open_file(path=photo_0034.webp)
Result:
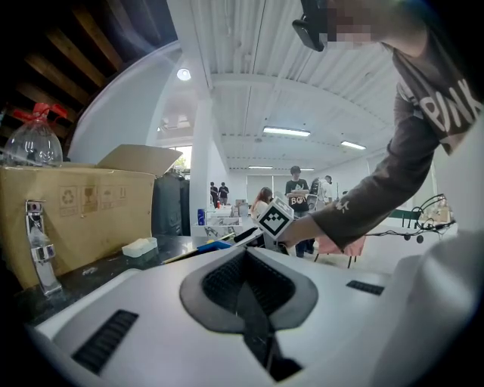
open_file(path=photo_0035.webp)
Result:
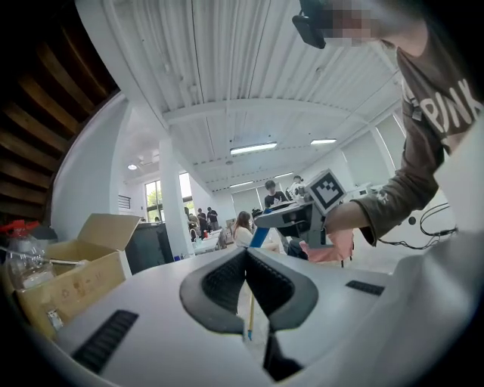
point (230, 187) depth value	4.348 metres
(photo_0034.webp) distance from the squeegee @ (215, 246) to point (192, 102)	3.585 metres
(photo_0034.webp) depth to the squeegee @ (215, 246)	0.344 metres
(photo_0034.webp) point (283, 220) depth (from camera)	0.251 metres
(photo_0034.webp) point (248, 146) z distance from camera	3.689 metres
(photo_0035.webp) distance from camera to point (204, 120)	1.789 metres
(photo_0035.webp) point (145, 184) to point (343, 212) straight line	6.052 metres
